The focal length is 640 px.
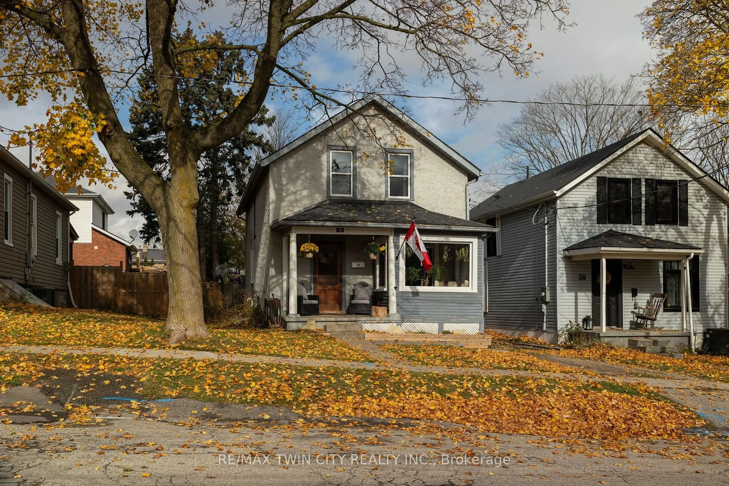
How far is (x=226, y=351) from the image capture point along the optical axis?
488 inches

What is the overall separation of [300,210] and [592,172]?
10.3 meters

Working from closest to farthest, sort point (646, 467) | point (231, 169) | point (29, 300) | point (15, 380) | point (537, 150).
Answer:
point (646, 467), point (15, 380), point (29, 300), point (231, 169), point (537, 150)

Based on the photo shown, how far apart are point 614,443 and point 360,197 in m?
13.6

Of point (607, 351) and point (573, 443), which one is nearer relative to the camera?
point (573, 443)

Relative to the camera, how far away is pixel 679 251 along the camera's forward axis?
21391 millimetres

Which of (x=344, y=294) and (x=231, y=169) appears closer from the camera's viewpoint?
(x=344, y=294)

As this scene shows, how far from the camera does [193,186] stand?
1316 centimetres

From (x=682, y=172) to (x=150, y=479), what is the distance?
23.0 metres

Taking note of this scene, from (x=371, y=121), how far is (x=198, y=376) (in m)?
9.18

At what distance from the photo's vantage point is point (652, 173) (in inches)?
917

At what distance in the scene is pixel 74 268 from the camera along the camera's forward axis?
82.4 ft

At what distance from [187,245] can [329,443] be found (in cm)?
679

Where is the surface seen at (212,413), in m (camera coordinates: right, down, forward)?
(-2.08, 2.33, 8.80)

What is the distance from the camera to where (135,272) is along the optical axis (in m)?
25.4

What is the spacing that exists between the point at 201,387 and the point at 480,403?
4.34m

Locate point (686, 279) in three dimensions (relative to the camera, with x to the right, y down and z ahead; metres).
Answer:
(10.87, 1.25, 21.75)

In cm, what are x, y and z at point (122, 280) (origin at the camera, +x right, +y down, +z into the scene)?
(-903, 141, 2409)

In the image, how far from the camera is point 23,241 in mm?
20719

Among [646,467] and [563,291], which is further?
[563,291]

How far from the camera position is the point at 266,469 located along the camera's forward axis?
19.7ft

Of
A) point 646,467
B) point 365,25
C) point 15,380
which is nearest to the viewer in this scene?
point 646,467

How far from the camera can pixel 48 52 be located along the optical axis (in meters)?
16.0
